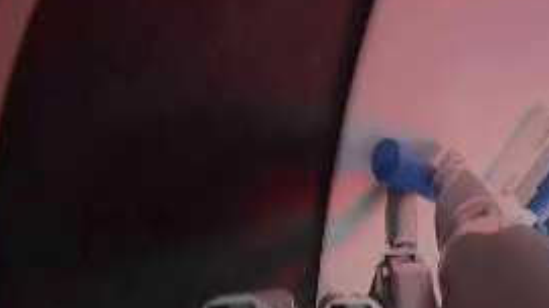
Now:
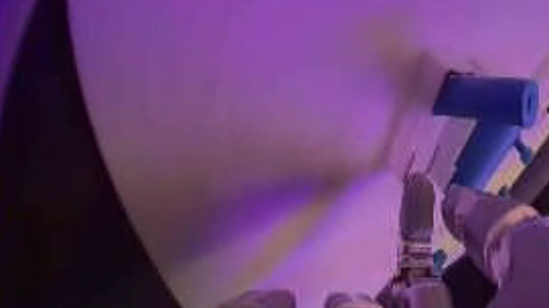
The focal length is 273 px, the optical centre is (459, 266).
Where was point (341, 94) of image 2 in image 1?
[490, 120]
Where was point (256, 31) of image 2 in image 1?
[469, 65]
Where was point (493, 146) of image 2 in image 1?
out of view
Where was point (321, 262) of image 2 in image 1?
[421, 245]
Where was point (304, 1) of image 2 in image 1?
[497, 56]
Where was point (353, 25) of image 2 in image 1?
[513, 78]
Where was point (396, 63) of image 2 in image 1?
[523, 108]
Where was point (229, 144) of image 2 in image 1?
[421, 132]
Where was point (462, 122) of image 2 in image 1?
out of view
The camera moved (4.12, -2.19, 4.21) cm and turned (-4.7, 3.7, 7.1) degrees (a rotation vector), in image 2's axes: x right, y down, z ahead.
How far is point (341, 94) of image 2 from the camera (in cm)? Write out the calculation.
In image 1: (490, 120)
Lens distortion: too large to triangulate
Depth ≈ 8.4 cm
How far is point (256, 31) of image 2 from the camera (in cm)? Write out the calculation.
In image 1: (469, 65)
Lens distortion: too large to triangulate
Depth ≈ 4.8 cm
